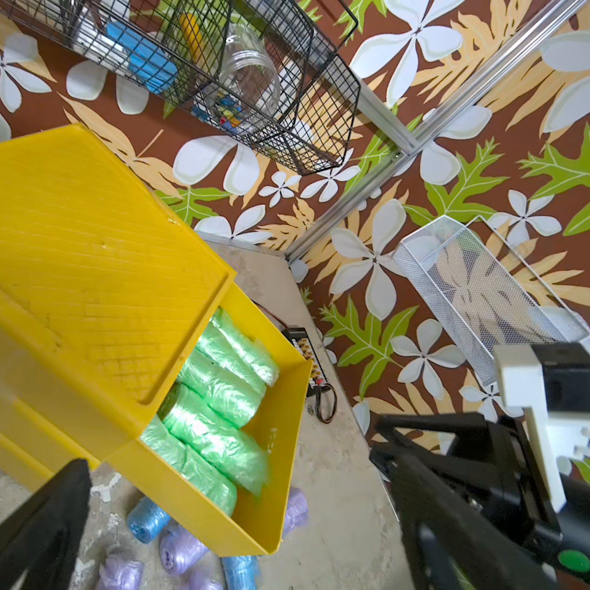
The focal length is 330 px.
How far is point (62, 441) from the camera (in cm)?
24.0
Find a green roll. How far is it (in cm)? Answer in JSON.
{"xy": [231, 398], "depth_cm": 29.9}
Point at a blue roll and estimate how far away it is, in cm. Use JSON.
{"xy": [149, 519], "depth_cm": 34.9}
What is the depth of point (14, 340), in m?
0.188
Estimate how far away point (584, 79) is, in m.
0.559
